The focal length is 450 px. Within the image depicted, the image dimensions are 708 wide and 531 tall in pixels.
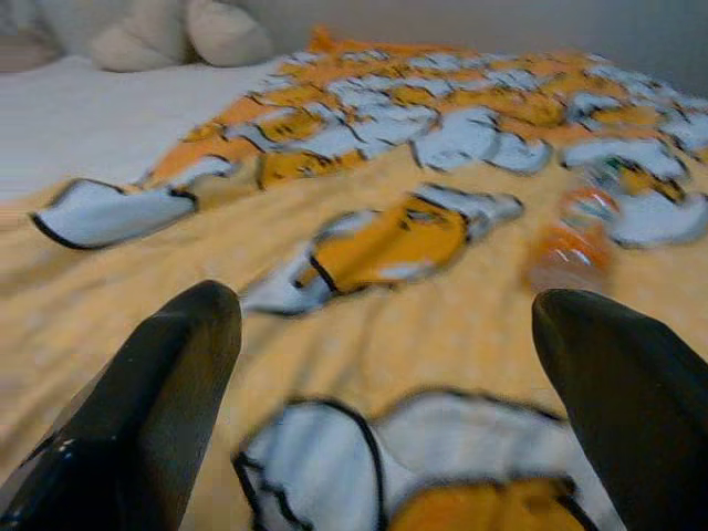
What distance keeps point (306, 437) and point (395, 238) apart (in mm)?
187

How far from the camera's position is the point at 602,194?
387 mm

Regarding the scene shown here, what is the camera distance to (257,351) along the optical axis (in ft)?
0.95

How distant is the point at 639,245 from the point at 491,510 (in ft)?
0.86

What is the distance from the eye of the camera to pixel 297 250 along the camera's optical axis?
1.220 ft

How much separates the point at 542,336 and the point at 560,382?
0.038 feet

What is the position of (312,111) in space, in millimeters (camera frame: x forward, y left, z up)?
(753, 68, 252)

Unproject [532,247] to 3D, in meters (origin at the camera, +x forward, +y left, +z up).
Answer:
(0.367, -0.149, 0.010)

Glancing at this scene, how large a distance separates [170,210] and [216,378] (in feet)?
1.20

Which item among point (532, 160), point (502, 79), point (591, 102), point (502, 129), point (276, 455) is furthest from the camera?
point (502, 79)

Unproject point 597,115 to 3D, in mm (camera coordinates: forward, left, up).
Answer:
(684, -380, 224)

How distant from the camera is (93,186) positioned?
0.43 m

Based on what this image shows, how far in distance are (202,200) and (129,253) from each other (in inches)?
3.68

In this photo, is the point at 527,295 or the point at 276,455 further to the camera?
the point at 527,295

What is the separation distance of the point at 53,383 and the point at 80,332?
37 mm

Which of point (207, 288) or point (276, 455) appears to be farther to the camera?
point (276, 455)

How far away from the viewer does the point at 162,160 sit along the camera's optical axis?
0.60 m

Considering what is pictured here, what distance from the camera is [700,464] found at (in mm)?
59

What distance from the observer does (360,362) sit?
28.8 centimetres

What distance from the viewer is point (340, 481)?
25.3 centimetres

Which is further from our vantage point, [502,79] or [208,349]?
[502,79]

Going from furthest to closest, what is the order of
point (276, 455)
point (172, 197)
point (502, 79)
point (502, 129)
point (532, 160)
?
point (502, 79) > point (502, 129) > point (532, 160) > point (172, 197) > point (276, 455)

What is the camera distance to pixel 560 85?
86.2 centimetres
